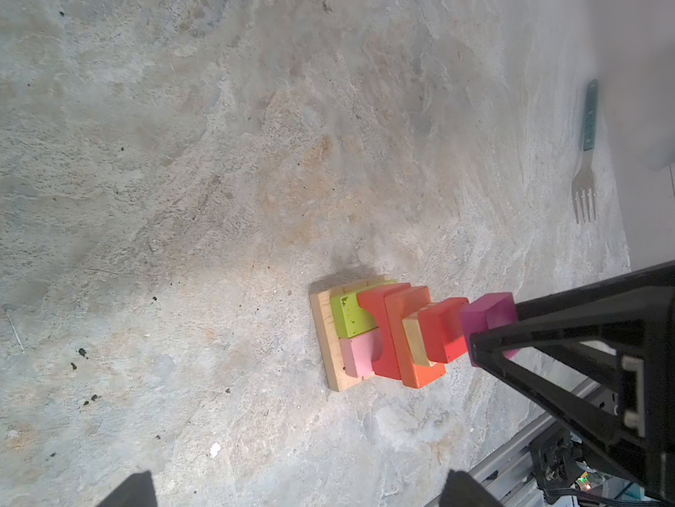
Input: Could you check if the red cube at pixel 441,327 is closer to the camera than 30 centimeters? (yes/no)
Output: yes
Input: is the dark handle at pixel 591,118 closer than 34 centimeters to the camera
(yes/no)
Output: no
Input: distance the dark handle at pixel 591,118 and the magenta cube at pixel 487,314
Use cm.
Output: about 53.3 centimeters
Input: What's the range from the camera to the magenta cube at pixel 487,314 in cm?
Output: about 19.5 centimeters
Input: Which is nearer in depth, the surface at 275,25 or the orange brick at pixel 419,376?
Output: the orange brick at pixel 419,376
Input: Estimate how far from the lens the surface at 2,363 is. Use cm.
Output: about 16.9 centimeters
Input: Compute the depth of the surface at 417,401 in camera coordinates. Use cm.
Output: about 33.6 centimeters
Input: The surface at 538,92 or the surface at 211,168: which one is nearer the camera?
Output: the surface at 211,168
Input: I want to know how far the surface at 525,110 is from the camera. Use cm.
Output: about 50.6 centimeters
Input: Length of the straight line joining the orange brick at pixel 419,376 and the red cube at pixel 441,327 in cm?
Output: about 4.4 centimeters
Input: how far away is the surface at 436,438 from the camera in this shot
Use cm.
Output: about 34.6 centimeters
